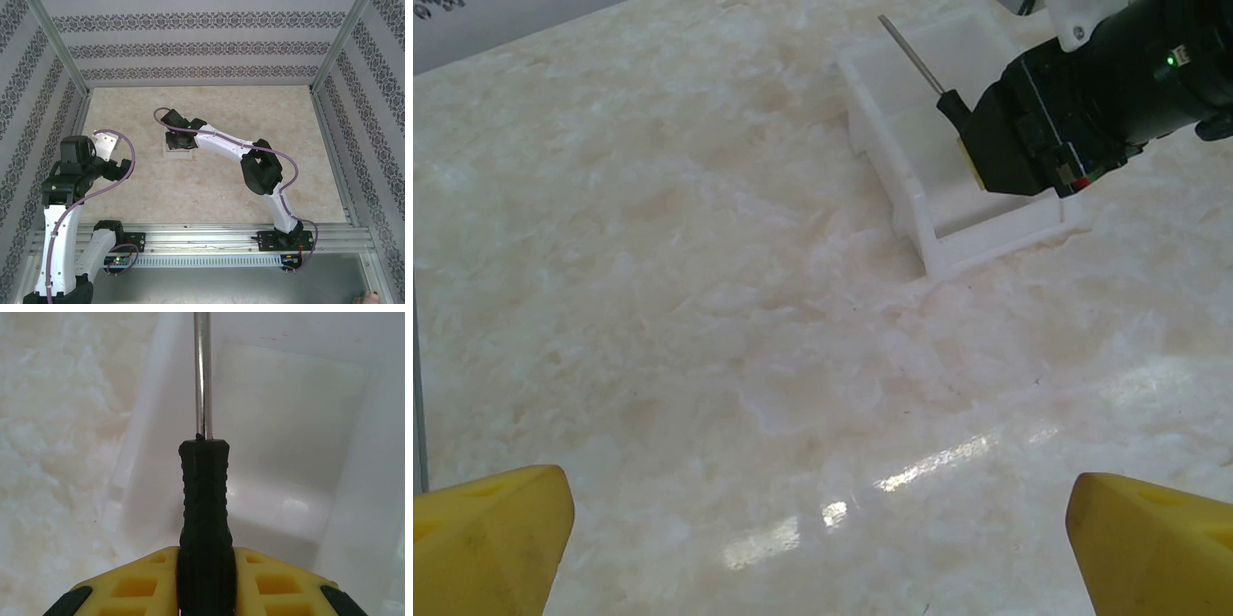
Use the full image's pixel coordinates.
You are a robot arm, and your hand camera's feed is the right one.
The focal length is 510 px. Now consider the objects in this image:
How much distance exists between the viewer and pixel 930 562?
317 mm

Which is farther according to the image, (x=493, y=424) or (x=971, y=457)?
(x=493, y=424)

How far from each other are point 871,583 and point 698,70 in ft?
1.528

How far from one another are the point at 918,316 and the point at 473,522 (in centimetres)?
33.3

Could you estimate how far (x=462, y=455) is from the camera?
372 millimetres

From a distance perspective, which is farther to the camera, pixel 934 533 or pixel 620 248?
pixel 620 248

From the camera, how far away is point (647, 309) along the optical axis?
401mm

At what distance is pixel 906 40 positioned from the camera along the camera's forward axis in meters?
0.378

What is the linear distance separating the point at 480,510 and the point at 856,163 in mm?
401

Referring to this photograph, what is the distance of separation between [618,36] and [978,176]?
432 mm

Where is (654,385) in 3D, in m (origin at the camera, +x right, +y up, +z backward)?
(-0.120, -0.055, -0.378)

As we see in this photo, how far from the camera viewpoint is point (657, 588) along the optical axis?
32.7cm

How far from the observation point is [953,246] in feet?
1.141

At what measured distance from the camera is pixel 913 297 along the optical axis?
0.383 m

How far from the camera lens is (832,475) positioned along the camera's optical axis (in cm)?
34.2

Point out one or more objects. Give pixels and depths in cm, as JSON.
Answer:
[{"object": "table", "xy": [670, 320], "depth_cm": 39.5}]

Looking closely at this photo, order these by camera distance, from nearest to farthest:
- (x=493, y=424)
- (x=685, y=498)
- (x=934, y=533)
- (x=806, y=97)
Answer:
(x=934, y=533), (x=685, y=498), (x=493, y=424), (x=806, y=97)

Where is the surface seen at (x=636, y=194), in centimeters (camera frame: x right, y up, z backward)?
(-15.7, 10.4, -44.3)
